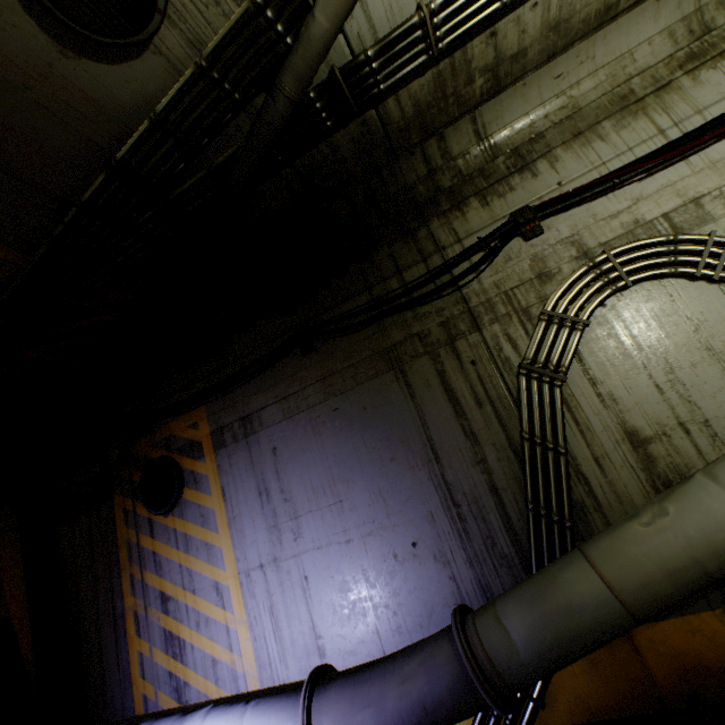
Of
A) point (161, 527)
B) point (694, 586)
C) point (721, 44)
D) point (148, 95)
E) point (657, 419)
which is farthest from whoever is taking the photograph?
point (161, 527)

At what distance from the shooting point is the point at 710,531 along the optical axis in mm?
2102

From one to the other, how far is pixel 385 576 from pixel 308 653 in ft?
4.23

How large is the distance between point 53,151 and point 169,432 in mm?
3752

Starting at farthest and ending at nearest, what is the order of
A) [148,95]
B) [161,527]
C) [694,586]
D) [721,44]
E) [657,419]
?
[161,527] → [721,44] → [657,419] → [148,95] → [694,586]

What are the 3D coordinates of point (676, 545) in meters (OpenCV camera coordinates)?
(1.86, 1.09, 2.15)

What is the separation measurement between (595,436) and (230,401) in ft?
14.6

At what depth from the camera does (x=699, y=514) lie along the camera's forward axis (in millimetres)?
2156

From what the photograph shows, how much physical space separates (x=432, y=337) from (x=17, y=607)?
319 inches

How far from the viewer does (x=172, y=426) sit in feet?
18.1

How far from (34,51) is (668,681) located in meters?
6.72

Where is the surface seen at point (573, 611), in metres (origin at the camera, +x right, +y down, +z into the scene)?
(1.32, 1.56, 2.27)

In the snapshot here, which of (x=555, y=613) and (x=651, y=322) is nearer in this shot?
(x=555, y=613)

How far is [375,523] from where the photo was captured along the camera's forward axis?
4059 millimetres

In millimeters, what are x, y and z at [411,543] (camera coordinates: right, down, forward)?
(526, 1930, 3873)

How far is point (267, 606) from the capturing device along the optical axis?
436cm

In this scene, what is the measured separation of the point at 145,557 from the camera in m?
5.21

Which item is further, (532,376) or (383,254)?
(383,254)

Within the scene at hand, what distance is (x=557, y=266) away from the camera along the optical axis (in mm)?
3854

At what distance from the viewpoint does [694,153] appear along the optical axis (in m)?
3.53

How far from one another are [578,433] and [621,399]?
19.6 inches

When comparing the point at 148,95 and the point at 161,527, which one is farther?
the point at 161,527

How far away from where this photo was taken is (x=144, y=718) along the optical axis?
3.54m
